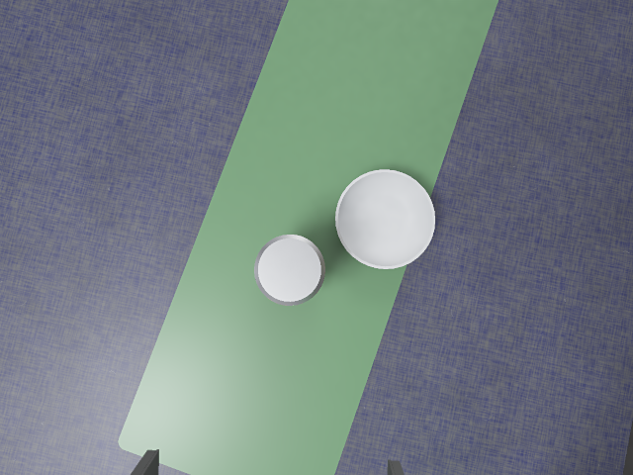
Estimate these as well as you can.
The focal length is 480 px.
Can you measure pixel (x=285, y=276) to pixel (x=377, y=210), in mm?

175mm

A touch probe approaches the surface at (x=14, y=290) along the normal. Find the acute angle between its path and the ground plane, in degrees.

90°

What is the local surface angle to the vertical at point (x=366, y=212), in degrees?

90°

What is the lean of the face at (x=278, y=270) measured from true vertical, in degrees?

90°

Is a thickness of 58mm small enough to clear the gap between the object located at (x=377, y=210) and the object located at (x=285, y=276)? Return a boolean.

false

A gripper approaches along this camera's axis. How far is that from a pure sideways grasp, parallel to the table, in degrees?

85°

